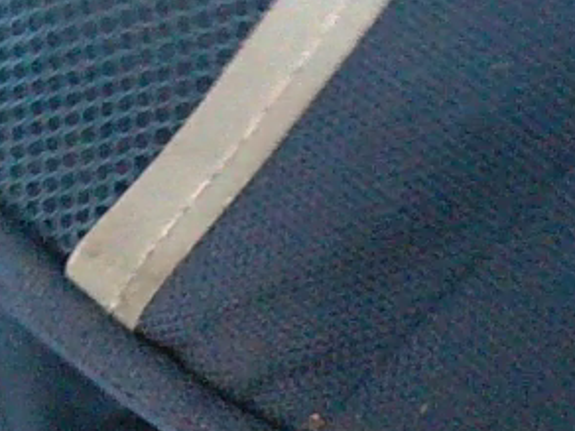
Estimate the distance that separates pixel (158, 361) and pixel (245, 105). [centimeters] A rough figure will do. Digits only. 3
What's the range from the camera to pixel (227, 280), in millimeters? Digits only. 84
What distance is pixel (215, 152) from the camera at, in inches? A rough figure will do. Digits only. 3
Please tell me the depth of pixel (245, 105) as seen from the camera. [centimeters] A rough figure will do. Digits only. 9
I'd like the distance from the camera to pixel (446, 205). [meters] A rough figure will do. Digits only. 0.08
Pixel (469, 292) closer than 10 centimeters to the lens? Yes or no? Yes.
